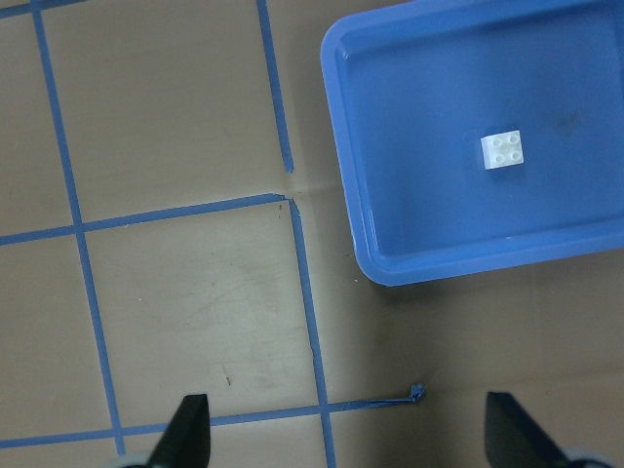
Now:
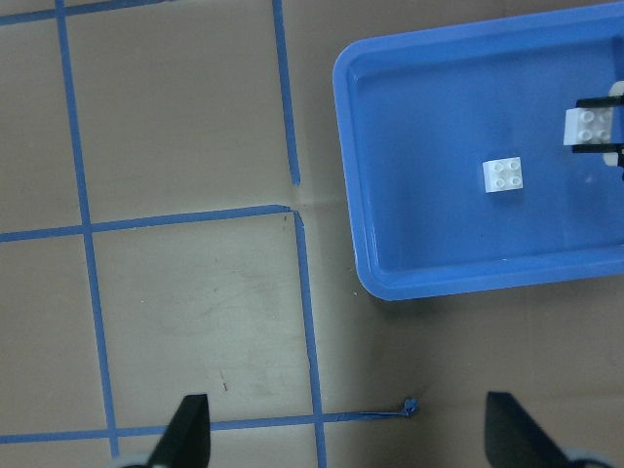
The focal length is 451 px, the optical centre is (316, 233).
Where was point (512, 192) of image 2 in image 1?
[512, 167]
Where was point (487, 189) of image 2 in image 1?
[487, 166]
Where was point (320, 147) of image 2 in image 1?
[311, 132]
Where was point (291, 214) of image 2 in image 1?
[286, 202]
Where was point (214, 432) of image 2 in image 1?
[219, 427]
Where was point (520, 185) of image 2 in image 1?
[520, 160]
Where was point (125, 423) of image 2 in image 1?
[130, 422]
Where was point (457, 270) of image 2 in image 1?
[459, 251]
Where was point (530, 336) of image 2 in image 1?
[537, 315]
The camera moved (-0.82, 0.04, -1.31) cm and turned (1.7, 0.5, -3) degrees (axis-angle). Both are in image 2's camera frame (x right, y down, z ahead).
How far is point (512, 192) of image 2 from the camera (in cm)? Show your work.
Same point in image 1: (512, 167)
Lens distortion: small
With the camera's turn undone = (512, 167) rotated by (-1.7, -0.5, 3) degrees = (509, 191)
Parallax in x = 509 - 512 = -3 px, too small to triangulate
Depth ~ 48.1 cm
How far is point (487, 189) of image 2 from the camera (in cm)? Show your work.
Same point in image 1: (487, 166)
Lens distortion: small
With the camera's turn undone = (487, 166) rotated by (-1.7, -0.5, 3) degrees = (485, 189)
Parallax in x = 485 - 487 = -2 px, too small to triangulate
Depth ~ 46.8 cm
